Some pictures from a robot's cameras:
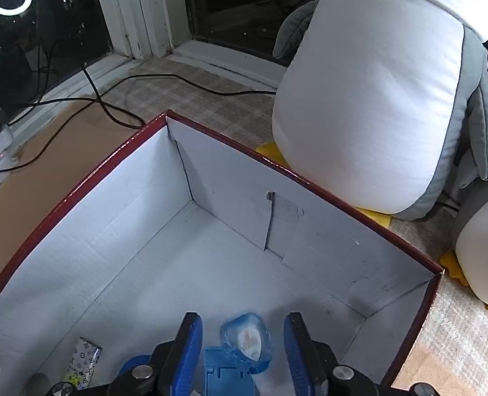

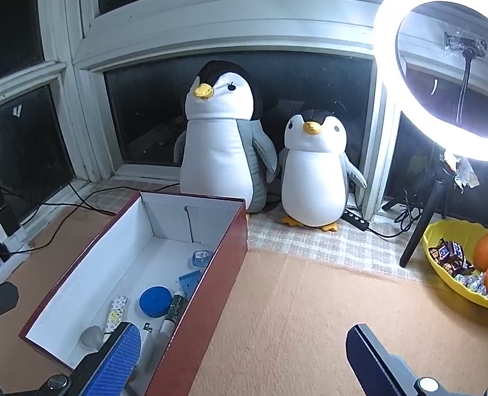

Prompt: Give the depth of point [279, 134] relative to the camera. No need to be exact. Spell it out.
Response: fifty-seven centimetres

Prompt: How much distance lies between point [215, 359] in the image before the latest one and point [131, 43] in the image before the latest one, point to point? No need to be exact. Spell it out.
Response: fifty-three centimetres

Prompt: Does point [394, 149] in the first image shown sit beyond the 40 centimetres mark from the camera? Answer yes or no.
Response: no

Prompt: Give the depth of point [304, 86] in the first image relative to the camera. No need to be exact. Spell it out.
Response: twenty centimetres

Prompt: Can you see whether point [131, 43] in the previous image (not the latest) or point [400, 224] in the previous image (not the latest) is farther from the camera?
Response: point [131, 43] in the previous image (not the latest)

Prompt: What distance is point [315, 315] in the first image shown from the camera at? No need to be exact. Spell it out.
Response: nineteen centimetres

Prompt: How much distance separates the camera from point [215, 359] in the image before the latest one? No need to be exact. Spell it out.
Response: sixteen centimetres

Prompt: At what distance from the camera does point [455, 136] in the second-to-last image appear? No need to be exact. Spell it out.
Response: sixteen centimetres

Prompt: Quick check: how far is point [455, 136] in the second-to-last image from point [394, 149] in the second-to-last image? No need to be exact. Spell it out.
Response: six centimetres

